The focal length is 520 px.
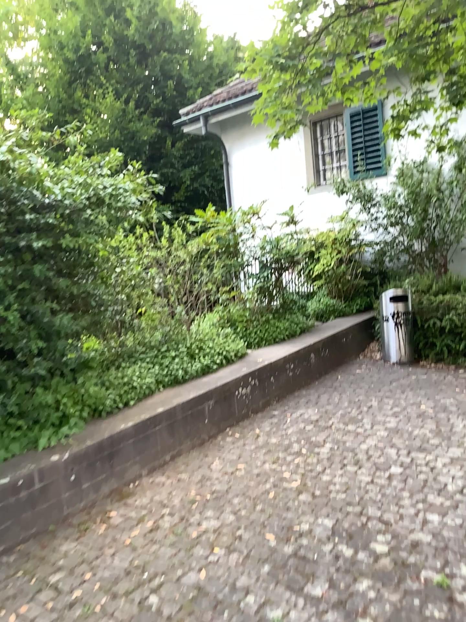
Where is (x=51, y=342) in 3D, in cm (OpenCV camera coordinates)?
(-115, 21, 326)

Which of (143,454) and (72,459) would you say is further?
(143,454)

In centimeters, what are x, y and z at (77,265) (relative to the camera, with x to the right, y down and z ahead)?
(-102, -29, 338)

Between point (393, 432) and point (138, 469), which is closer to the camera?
point (138, 469)

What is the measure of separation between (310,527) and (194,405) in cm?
157

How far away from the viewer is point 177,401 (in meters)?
3.97

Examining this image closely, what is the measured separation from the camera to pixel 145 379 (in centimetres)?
416

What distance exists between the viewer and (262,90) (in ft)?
12.6

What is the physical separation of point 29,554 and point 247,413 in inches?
94.4

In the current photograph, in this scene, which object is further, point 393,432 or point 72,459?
point 393,432

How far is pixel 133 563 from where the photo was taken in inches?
98.1

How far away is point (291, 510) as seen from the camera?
2936 mm

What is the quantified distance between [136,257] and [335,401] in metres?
2.27

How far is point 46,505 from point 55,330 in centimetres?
103

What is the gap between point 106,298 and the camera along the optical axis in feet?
12.1

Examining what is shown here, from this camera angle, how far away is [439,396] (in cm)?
479

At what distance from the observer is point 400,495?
301 cm

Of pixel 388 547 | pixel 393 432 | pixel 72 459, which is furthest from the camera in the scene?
pixel 393 432

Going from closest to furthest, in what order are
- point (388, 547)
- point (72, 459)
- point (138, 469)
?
point (388, 547) < point (72, 459) < point (138, 469)

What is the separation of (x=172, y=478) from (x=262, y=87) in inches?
113

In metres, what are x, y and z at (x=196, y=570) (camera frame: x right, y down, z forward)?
(-0.17, 1.22, 2.41)

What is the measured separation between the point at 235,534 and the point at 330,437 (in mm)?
1504

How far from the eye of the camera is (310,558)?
2445 mm
